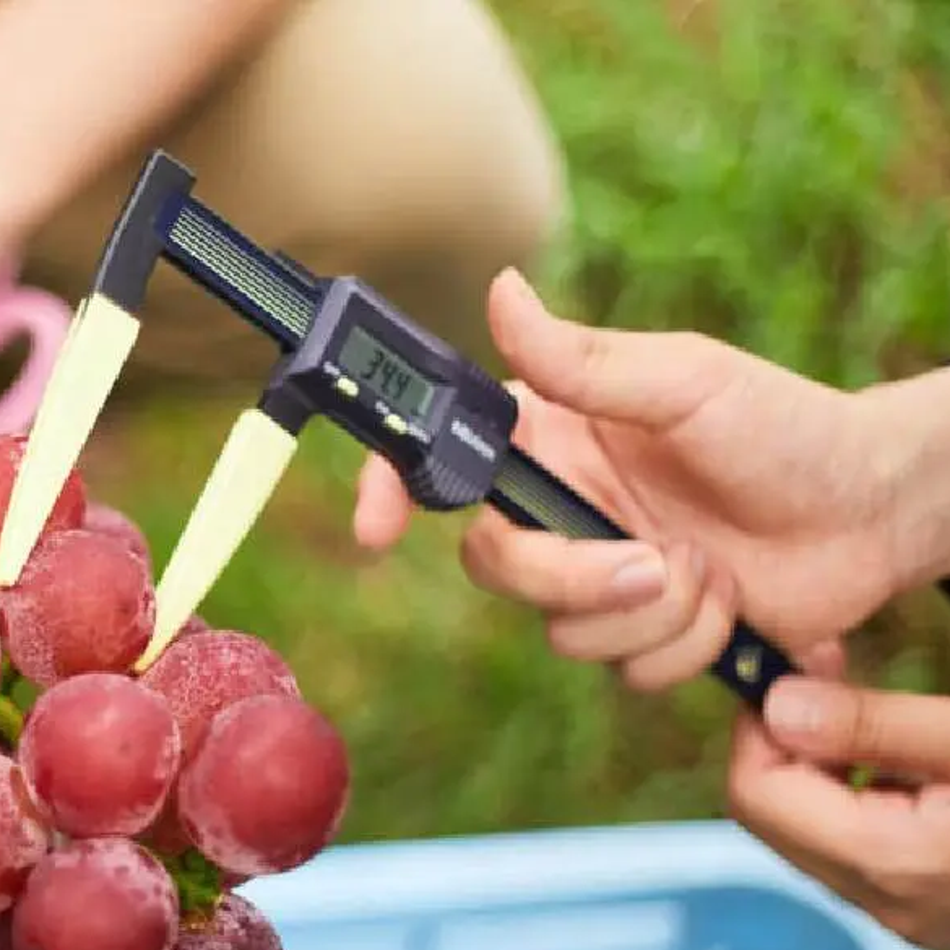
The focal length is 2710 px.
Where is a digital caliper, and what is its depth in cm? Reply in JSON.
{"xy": [302, 384], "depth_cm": 60.8}
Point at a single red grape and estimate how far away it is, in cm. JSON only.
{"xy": [263, 785], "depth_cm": 52.6}
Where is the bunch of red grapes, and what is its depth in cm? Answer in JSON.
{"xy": [25, 755], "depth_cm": 54.1}
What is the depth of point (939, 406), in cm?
79.5
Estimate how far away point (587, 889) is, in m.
0.863
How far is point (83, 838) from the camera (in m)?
0.541
